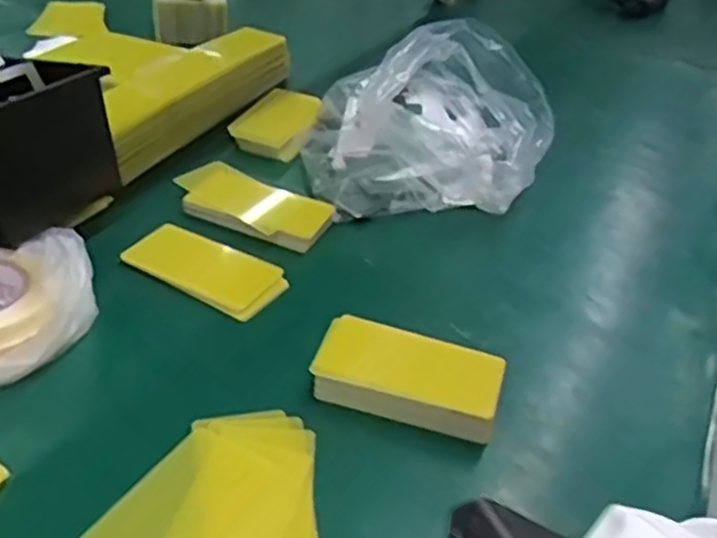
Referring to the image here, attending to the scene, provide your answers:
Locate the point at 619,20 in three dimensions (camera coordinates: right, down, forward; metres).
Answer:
(0.518, -0.492, 1.464)

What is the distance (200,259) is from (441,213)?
273mm

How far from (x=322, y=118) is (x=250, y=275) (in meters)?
0.295

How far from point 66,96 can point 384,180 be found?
317 mm

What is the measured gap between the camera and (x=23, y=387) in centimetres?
55.5

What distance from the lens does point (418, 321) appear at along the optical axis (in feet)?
2.221

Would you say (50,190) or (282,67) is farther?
(282,67)

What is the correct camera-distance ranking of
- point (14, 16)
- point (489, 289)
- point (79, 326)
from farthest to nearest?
point (14, 16)
point (489, 289)
point (79, 326)

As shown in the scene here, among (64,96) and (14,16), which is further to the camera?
(14,16)

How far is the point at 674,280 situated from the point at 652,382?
0.552 feet

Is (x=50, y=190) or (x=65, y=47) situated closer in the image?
(x=50, y=190)

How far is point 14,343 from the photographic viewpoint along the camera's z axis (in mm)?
544

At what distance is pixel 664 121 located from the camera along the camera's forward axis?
1107 mm

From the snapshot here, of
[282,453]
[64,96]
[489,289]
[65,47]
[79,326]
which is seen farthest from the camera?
[65,47]

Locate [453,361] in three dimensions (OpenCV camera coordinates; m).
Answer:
(0.074, 0.071, 0.572)

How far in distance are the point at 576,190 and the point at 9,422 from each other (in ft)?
2.230

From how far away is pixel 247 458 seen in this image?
513 mm

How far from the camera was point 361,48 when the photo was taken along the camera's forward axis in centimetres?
154.0

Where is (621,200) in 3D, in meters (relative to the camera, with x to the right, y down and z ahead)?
(0.309, -0.080, 0.867)

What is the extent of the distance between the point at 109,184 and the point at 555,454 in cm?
46.1

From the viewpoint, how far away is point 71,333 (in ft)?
1.873

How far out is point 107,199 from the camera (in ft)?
2.377

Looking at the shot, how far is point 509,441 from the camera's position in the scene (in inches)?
21.57
